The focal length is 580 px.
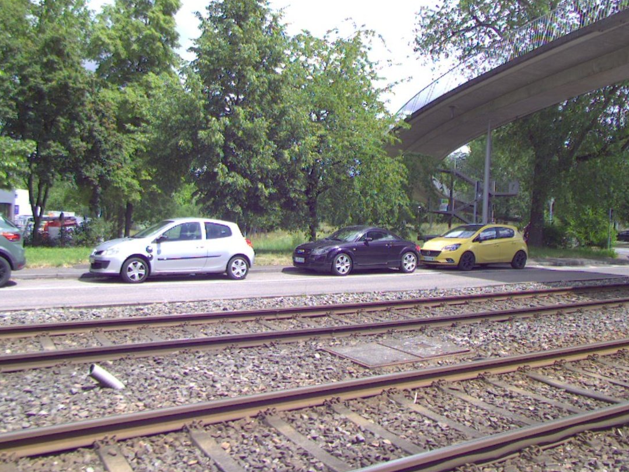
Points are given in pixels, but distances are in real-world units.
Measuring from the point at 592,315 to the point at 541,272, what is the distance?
746 centimetres

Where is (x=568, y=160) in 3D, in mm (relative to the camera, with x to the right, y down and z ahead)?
(12065, -3453, 28094)

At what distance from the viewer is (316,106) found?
2241 cm

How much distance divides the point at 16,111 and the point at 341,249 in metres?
16.3

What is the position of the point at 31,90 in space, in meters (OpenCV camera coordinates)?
(-13.85, -6.84, 27.28)

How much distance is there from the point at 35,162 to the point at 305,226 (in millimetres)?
12070

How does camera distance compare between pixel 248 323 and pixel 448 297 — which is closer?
pixel 248 323

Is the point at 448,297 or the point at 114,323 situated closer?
the point at 114,323

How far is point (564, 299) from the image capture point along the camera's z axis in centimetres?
1066

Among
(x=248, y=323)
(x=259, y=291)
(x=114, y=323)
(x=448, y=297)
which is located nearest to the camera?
(x=114, y=323)

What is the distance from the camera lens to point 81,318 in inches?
288

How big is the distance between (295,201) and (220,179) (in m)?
3.23

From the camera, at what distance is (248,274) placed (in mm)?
14722

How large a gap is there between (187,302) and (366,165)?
15.0 metres

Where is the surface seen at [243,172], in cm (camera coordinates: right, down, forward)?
(-231, -195, 1830)

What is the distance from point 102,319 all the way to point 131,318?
0.40 meters

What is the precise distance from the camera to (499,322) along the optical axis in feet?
28.4

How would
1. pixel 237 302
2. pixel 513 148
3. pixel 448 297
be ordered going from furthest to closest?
pixel 513 148 > pixel 448 297 > pixel 237 302

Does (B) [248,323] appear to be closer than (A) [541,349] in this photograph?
No

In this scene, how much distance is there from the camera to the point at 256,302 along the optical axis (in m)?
9.45

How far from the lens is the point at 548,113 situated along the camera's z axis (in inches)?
1207

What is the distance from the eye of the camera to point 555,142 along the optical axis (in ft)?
93.3

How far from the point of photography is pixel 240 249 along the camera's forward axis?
46.5 ft
